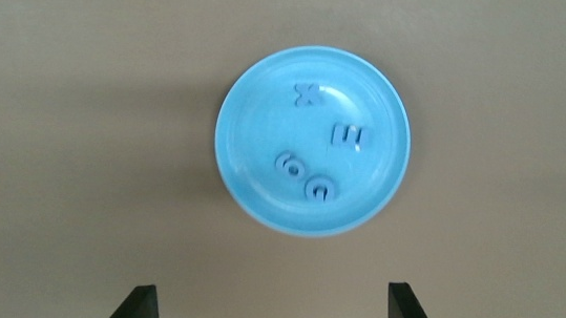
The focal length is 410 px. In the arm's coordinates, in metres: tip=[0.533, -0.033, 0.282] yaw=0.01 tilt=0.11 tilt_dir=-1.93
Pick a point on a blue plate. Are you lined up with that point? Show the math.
Blue plate: at (314, 138)
Where the gripper would land: (297, 144)
Gap right in the picture ~ 0.018 m
Gap up in the picture ~ 0.007 m
Picture right, in the arm's axes = (cos(yaw), sin(yaw)) = (cos(0.01), sin(0.01)) = (1.000, 0.010)
Picture up, in the arm's axes = (-sin(yaw), cos(yaw)) = (-0.010, 1.000)
Move = gap right * picture right + gap up * picture up = 0.018 * (1.000, 0.010) + 0.007 * (-0.010, 1.000) = (0.018, 0.007) m
Target = tip + move = (0.533, -0.033) + (0.018, 0.007) = (0.551, -0.026) m
Distance to move = sqrt(0.018**2 + 0.007**2) = 0.019 m
Lined up (within 0.02 m)? 0.019 < 0.02, so yes
